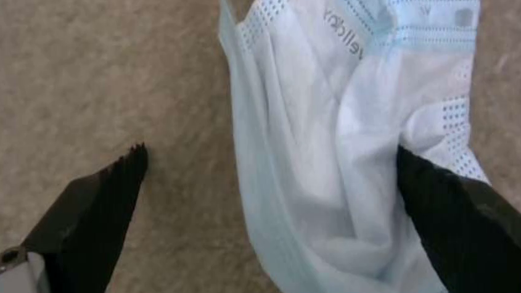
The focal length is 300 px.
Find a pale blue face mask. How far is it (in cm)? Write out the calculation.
Location: (340, 140)
Opposite edges: (234, 148), (469, 141)
Span in pixels = √((469 - 234)² + (148 - 141)²) = 235 px
Real span ≈ 9.1 cm
Depth = focal length · real span / span in pixels = 300 · 9.1 / 235 = 11.6 cm
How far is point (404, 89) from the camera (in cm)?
11.9
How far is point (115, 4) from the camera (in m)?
0.120
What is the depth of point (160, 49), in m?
0.119
